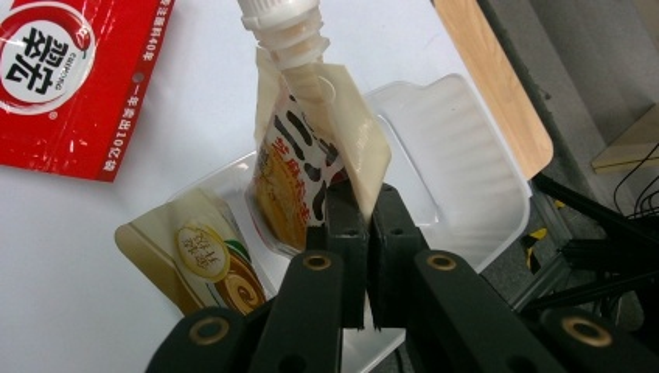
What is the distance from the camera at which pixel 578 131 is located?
4.329ft

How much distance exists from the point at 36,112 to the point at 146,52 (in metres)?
0.082

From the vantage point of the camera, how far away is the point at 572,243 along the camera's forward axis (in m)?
1.187

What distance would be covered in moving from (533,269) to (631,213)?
1.612 feet

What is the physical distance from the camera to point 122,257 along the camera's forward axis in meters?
0.235

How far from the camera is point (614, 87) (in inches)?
56.06

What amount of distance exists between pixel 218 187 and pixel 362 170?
0.197 m

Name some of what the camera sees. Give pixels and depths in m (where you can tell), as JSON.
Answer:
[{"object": "beige spouted pouch", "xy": [306, 146]}, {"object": "red snack bag", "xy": [70, 76], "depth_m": 0.233}, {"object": "clear plastic tub", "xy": [457, 156]}]

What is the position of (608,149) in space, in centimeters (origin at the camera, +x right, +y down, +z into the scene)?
(110.2, -14.2, 131.9)

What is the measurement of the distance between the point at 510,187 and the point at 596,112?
149.1 centimetres

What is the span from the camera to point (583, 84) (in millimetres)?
1364

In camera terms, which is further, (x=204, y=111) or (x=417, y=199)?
(x=417, y=199)

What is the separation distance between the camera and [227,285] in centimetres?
11.6

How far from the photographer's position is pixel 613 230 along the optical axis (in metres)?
1.051

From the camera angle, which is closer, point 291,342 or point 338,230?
point 291,342

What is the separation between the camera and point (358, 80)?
1.045 feet

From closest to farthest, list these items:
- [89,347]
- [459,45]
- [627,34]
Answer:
[89,347], [459,45], [627,34]

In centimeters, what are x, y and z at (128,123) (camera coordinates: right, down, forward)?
(-13.7, -4.3, 22.9)
